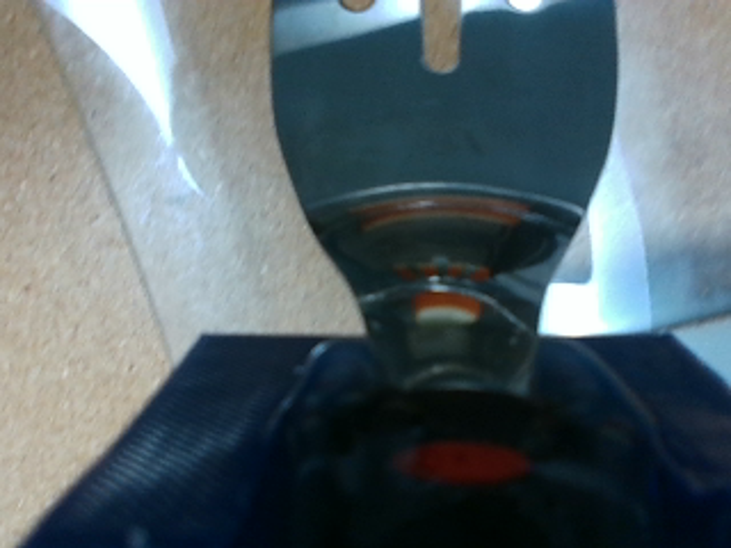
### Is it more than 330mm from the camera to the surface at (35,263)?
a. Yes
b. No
b.

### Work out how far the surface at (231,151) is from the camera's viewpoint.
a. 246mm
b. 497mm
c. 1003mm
a.

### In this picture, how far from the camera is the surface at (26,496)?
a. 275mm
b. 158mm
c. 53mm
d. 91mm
a.

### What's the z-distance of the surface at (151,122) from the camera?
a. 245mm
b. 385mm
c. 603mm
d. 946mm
a.

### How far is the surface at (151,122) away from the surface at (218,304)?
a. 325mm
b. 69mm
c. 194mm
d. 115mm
b.

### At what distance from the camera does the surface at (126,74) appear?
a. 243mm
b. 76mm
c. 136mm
a.

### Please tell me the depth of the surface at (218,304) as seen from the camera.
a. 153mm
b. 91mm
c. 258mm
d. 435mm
c.

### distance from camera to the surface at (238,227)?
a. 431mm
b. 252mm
b.

